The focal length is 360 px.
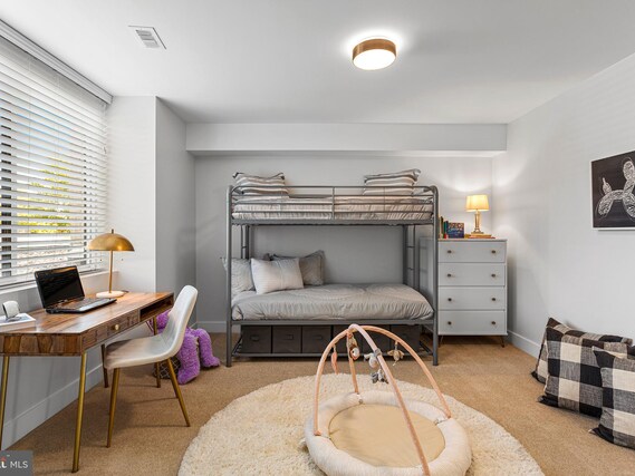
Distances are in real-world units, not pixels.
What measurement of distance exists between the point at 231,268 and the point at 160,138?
1.35 metres

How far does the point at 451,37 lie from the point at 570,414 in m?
2.58

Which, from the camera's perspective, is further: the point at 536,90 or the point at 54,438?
the point at 536,90

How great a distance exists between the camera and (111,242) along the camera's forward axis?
2501mm

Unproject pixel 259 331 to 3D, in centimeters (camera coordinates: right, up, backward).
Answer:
(-55, -88, -342)

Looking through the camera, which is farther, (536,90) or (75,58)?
(536,90)

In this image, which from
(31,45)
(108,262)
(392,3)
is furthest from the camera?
(108,262)

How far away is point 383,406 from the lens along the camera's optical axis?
2.16 metres

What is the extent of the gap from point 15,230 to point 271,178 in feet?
8.18

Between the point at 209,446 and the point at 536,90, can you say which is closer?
the point at 209,446

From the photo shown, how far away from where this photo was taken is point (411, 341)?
11.6 ft

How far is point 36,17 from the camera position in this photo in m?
2.04

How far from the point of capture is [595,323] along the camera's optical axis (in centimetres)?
284

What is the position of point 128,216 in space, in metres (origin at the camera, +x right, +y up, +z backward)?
(-1.65, 0.19, -3.15)

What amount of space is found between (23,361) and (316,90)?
2.81 meters

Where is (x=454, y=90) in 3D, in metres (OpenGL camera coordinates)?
(1.17, 1.26, -3.12)

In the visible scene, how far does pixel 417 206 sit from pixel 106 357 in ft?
9.25

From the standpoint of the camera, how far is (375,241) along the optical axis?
4417mm

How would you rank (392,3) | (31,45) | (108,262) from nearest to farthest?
(392,3) → (31,45) → (108,262)

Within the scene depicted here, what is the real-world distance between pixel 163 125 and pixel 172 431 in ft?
8.41

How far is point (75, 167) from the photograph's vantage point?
9.22ft

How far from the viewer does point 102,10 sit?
1.97m

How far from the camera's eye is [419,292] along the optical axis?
13.0 ft
